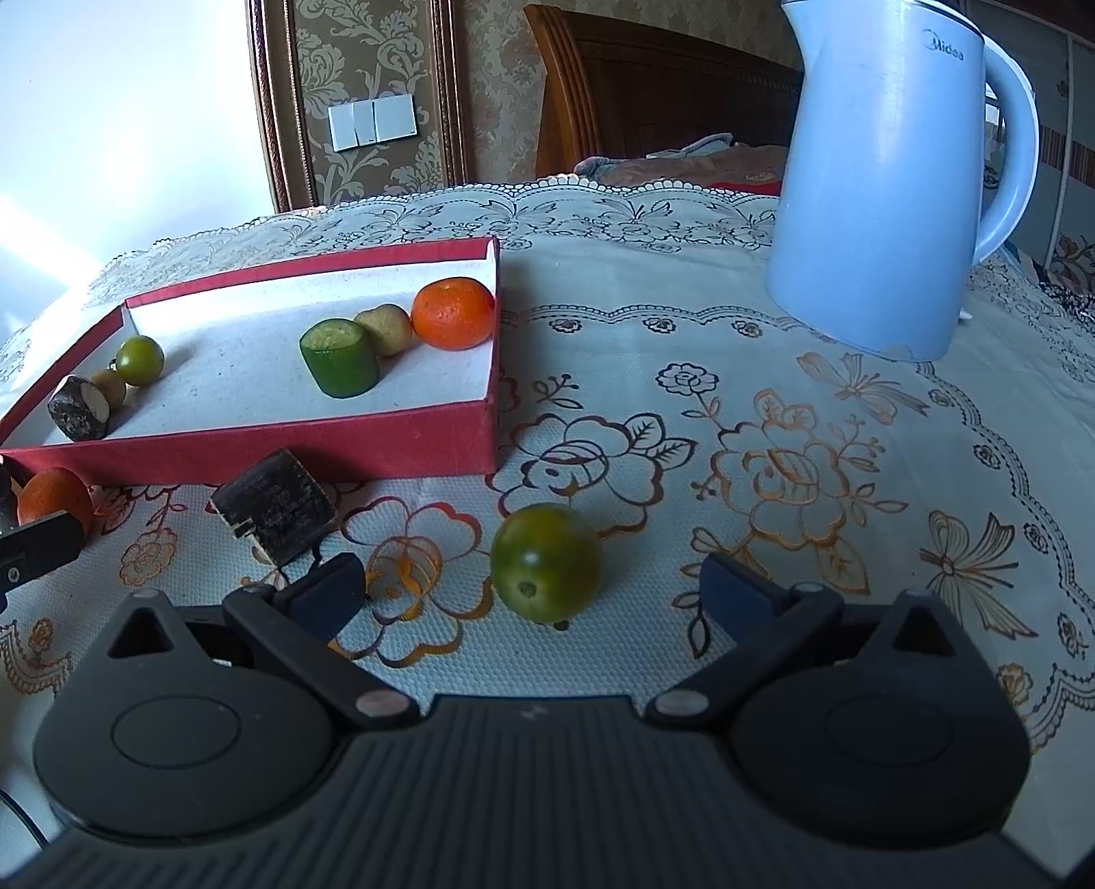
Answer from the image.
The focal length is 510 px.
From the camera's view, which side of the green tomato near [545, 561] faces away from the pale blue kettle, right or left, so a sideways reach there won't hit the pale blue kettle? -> left
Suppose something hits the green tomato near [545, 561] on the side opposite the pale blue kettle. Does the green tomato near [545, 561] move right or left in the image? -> right
